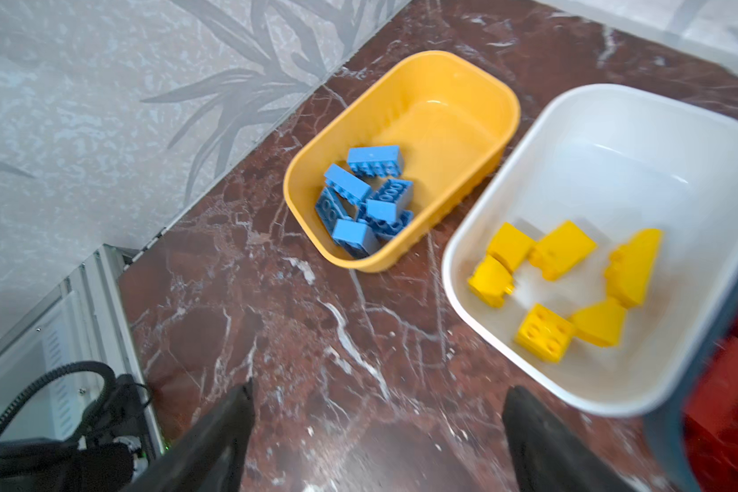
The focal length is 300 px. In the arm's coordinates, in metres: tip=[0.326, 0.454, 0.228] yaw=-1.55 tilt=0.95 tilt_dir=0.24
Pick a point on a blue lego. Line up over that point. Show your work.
Blue lego: at (378, 161)
Going straight down, the gripper lands at: (438, 388)
Gap right in the image ≈ -0.045 m
Gap up in the image ≈ 0.225 m
Image right, in the arm's axes = (cos(yaw), sin(yaw)) = (cos(-1.55), sin(-1.55)) = (0.021, -1.000)
Image up, in the arm's axes = (-sin(yaw), cos(yaw)) = (1.000, 0.021)
Move = gap right · image right + gap up · image up = -0.045 · (0.021, -1.000) + 0.225 · (1.000, 0.021) = (0.224, 0.050) m
Target = tip + move = (0.326, 0.454) + (0.224, 0.050) = (0.550, 0.504) m
Length of the move = √(0.224² + 0.050²) = 0.230 m
Lined up to begin with (within 0.02 m)? 0.230 ≥ 0.02, so no
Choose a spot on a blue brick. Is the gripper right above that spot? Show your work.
Blue brick: at (390, 200)
Going straight down, the gripper lands at: (438, 388)
Gap right in the image ≈ -0.029 m
Gap up in the image ≈ 0.163 m
Image right, in the arm's axes = (cos(yaw), sin(yaw)) = (cos(-1.55), sin(-1.55)) = (0.021, -1.000)
Image up, in the arm's axes = (-sin(yaw), cos(yaw)) = (1.000, 0.021)
Move = gap right · image right + gap up · image up = -0.029 · (0.021, -1.000) + 0.163 · (1.000, 0.021) = (0.162, 0.032) m
Target = tip + move = (0.326, 0.454) + (0.162, 0.032) = (0.488, 0.486) m
Length of the move = √(0.162² + 0.032²) = 0.165 m
Lined up (within 0.02 m)? 0.165 ≥ 0.02, so no
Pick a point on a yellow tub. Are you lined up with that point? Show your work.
Yellow tub: at (437, 107)
Going straight down, the gripper lands at: (438, 388)
Gap right in the image ≈ 0.029 m
Gap up in the image ≈ 0.308 m
Image right, in the arm's axes = (cos(yaw), sin(yaw)) = (cos(-1.55), sin(-1.55)) = (0.021, -1.000)
Image up, in the arm's axes = (-sin(yaw), cos(yaw)) = (1.000, 0.021)
Move = gap right · image right + gap up · image up = 0.029 · (0.021, -1.000) + 0.308 · (1.000, 0.021) = (0.309, -0.023) m
Target = tip + move = (0.326, 0.454) + (0.309, -0.023) = (0.635, 0.431) m
Length of the move = √(0.309² + (-0.023)²) = 0.310 m
Lined up (within 0.02 m)? 0.310 ≥ 0.02, so no
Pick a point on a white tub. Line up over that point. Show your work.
White tub: at (624, 161)
Going straight down, the gripper lands at: (438, 388)
Gap right in the image ≈ 0.204 m
Gap up in the image ≈ 0.192 m
Image right, in the arm's axes = (cos(yaw), sin(yaw)) = (cos(-1.55), sin(-1.55)) = (0.021, -1.000)
Image up, in the arm's axes = (-sin(yaw), cos(yaw)) = (1.000, 0.021)
Move = gap right · image right + gap up · image up = 0.204 · (0.021, -1.000) + 0.192 · (1.000, 0.021) = (0.196, -0.200) m
Target = tip + move = (0.326, 0.454) + (0.196, -0.200) = (0.522, 0.254) m
Length of the move = √(0.196² + (-0.200)²) = 0.280 m
Lined up to begin with (within 0.02 m)? 0.280 ≥ 0.02, so no
